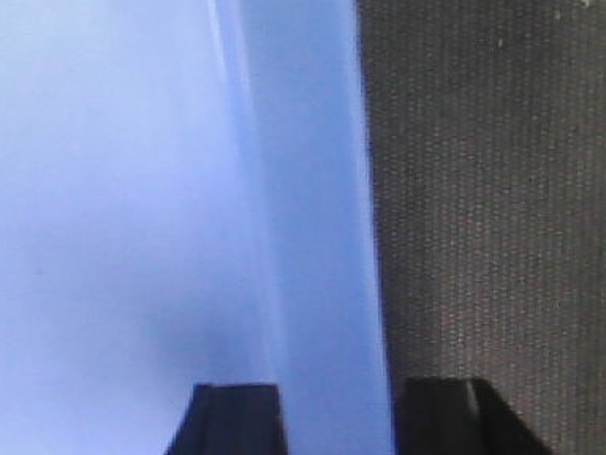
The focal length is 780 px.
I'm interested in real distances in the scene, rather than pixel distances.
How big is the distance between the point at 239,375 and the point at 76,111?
0.185 feet

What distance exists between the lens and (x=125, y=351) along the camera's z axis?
0.480 feet

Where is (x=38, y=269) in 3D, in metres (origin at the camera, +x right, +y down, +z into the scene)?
(-0.049, 0.008, 0.145)

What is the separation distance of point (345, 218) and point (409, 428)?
0.03 m

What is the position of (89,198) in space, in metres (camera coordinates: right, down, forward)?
(-0.039, -0.005, 0.141)

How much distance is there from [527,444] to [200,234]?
0.07 m

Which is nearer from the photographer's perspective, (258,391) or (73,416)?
(258,391)

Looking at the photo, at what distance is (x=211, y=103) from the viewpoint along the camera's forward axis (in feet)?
0.44

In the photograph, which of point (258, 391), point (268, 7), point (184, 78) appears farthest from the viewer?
point (184, 78)

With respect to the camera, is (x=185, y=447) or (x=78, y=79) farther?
(x=78, y=79)

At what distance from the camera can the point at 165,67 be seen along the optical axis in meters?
0.14

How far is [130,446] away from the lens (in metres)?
0.15

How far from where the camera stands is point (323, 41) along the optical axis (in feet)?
0.26

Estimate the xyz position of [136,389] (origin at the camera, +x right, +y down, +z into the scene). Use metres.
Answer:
(-0.031, 0.031, 0.147)

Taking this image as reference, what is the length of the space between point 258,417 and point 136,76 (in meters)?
0.07

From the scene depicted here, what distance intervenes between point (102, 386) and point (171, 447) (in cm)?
5.9

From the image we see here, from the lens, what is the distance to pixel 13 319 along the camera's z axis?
5.81 inches

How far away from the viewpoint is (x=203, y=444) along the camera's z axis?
93 millimetres

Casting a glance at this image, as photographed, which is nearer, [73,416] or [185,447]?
[185,447]

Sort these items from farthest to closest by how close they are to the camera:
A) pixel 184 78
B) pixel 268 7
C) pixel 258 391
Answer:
1. pixel 184 78
2. pixel 258 391
3. pixel 268 7

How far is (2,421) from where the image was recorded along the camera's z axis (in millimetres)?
151

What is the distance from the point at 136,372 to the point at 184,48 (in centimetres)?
6.1

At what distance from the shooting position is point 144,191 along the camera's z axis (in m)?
0.14
